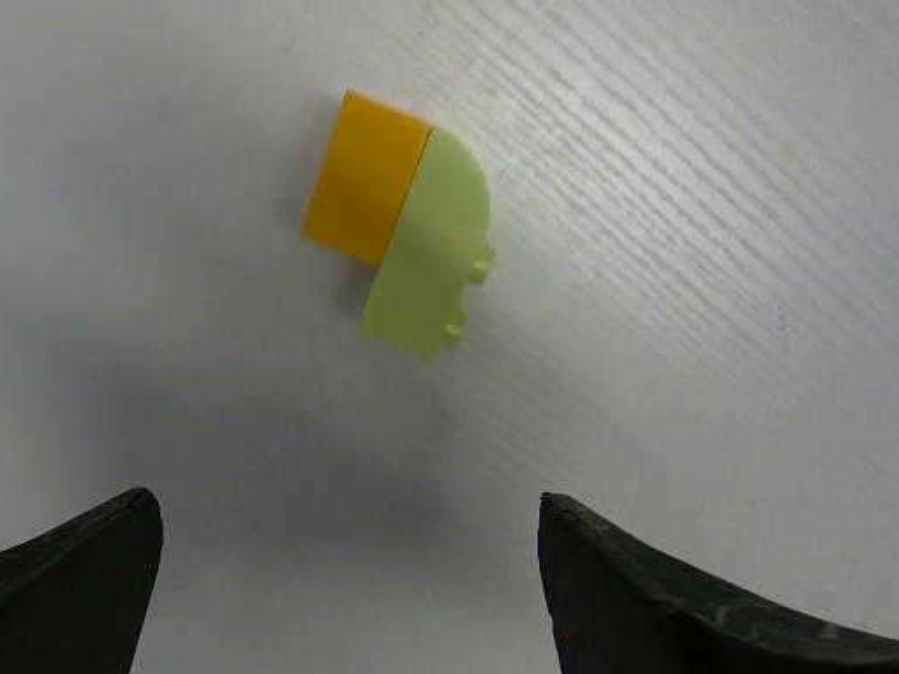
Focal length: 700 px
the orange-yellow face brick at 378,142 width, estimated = 0.7 inches
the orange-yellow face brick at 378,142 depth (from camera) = 5.7 inches
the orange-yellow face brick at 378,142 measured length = 1.2 inches
